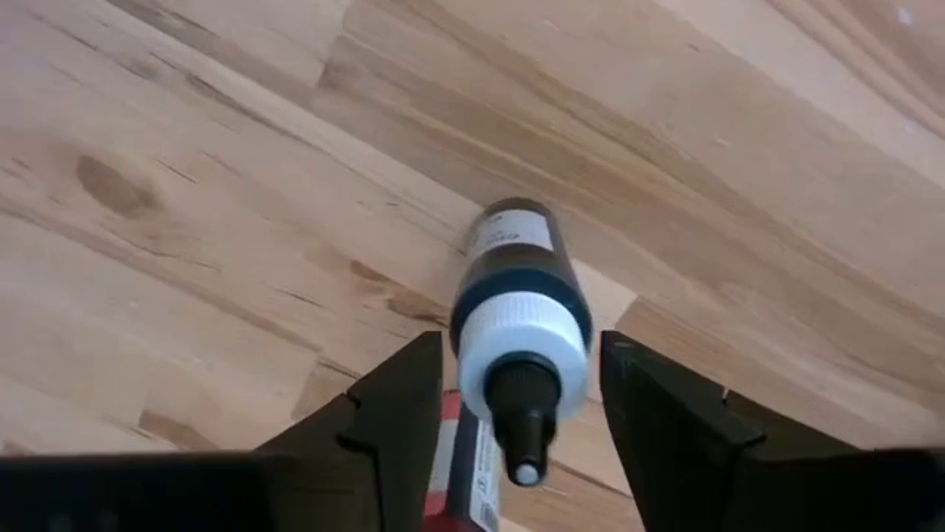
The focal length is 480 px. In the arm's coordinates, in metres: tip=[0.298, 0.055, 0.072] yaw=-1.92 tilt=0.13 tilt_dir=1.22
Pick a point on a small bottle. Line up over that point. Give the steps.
Small bottle: at (520, 322)
Spot straight below the gripper: (527, 349)
Gap right in the picture: about -0.002 m
Gap up in the picture: about 0.013 m
Picture right, in the arm's axes = (cos(yaw), sin(yaw)) = (cos(-1.92), sin(-1.92)) = (-0.342, -0.940)
Picture up, in the arm's axes = (-sin(yaw), cos(yaw)) = (0.940, -0.342)
Move = gap right * picture right + gap up * picture up = -0.002 * (-0.342, -0.940) + 0.013 * (0.940, -0.342) = (0.013, -0.003) m
New position = tip + move = (0.298, 0.055) + (0.013, -0.003) = (0.311, 0.052) m
Length of the move = sqrt(0.013^2 + (-0.003)^2) = 0.013 m
Lined up already (within 0.02 m)? 0.013 < 0.02, so yes
